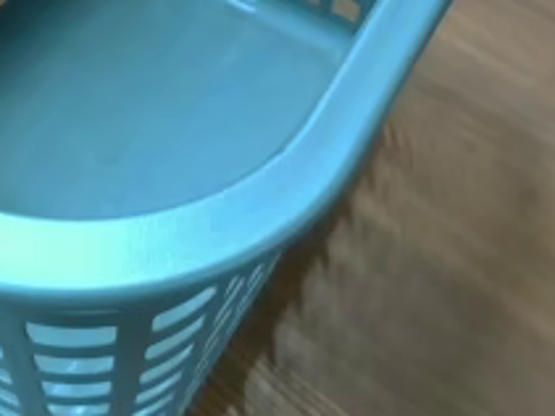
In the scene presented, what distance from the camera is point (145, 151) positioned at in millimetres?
509

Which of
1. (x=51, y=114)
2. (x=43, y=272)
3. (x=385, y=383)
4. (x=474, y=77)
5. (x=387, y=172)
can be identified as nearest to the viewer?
(x=43, y=272)

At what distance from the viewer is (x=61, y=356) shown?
0.23 metres

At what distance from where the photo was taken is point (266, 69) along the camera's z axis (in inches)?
22.26

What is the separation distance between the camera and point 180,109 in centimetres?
53.3

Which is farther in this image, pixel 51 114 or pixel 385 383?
pixel 51 114

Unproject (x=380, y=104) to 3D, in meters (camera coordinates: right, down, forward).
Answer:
(0.023, -0.024, 0.202)

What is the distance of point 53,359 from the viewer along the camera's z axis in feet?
0.81

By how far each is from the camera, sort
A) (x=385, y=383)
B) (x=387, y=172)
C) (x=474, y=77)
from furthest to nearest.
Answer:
(x=474, y=77) → (x=387, y=172) → (x=385, y=383)

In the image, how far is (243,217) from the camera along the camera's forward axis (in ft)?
0.57

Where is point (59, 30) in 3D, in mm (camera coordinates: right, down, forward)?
(-140, -113, 554)

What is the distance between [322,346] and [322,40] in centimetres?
21.6

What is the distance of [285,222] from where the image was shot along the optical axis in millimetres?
176

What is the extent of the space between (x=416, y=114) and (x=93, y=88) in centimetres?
22.3

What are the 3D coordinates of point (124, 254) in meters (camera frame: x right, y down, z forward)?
(-0.030, 0.009, 0.164)

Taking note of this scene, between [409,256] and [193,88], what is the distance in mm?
171

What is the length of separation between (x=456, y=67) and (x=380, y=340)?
0.25m

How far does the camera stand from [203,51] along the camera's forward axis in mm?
566

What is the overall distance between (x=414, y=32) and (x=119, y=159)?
1.023 ft

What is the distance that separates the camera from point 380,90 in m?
0.20

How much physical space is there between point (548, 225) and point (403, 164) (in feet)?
0.33

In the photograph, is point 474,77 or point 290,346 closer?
point 290,346
